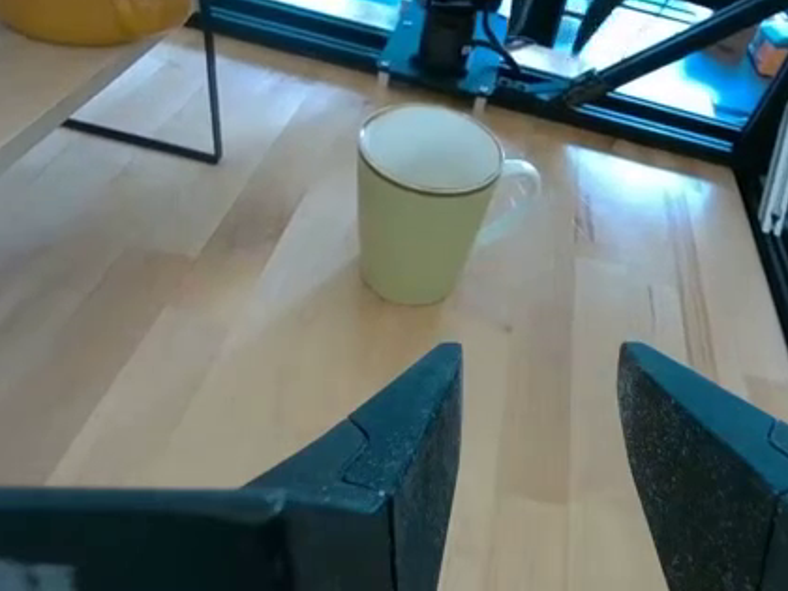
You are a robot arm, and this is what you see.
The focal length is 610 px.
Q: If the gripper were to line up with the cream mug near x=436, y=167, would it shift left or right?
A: left
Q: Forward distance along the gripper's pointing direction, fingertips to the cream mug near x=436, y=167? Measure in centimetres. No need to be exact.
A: 27
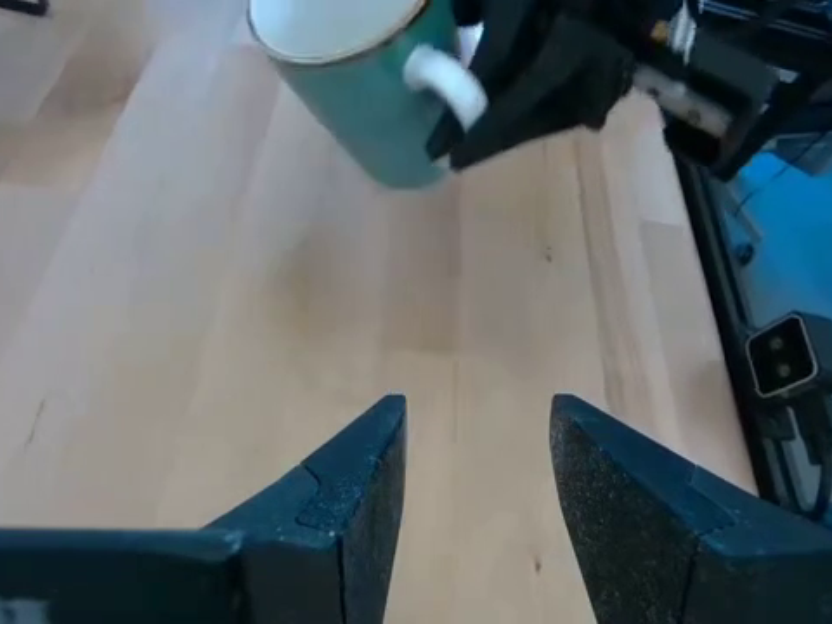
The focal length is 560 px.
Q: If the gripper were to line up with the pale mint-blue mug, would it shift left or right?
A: left
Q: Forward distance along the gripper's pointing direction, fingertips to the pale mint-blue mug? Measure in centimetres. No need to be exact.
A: 16
